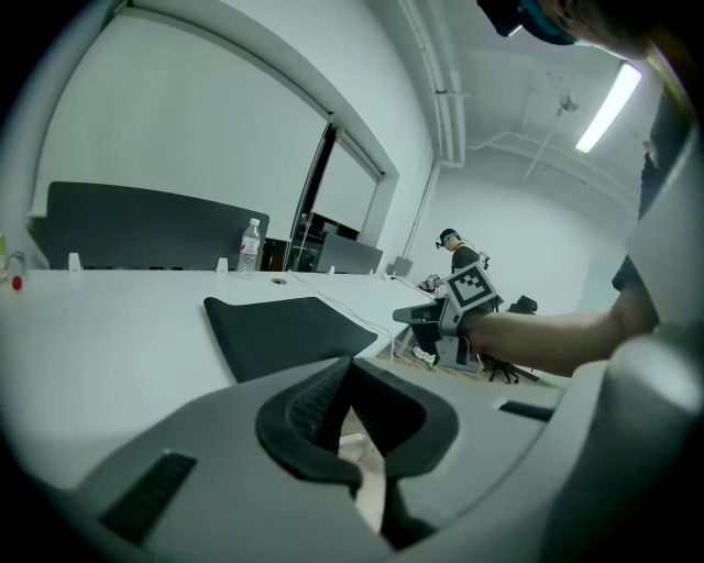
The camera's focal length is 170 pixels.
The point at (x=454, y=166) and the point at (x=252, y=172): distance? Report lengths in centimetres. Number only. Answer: 300.0
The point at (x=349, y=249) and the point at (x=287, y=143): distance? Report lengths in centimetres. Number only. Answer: 72.9
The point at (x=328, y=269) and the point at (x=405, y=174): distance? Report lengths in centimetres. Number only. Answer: 138.6
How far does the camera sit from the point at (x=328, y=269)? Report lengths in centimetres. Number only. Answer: 103.9
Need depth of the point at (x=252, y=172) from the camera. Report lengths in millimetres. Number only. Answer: 616
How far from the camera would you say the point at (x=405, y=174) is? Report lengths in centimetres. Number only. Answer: 155.7
